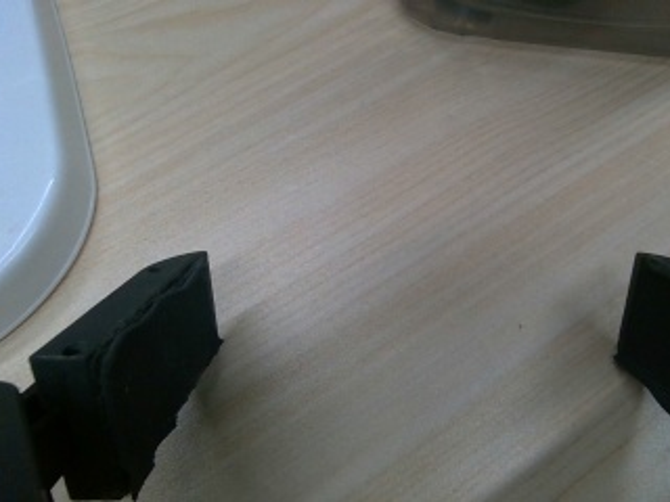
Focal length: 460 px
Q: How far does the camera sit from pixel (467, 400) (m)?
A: Depth: 0.095 m.
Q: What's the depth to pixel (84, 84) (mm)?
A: I'd estimate 145 mm.
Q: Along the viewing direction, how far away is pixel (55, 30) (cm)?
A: About 15.2 cm from the camera.
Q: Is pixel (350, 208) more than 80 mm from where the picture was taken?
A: yep
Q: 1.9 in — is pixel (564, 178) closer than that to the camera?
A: nope
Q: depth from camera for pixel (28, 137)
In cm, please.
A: Its depth is about 12.1 cm.
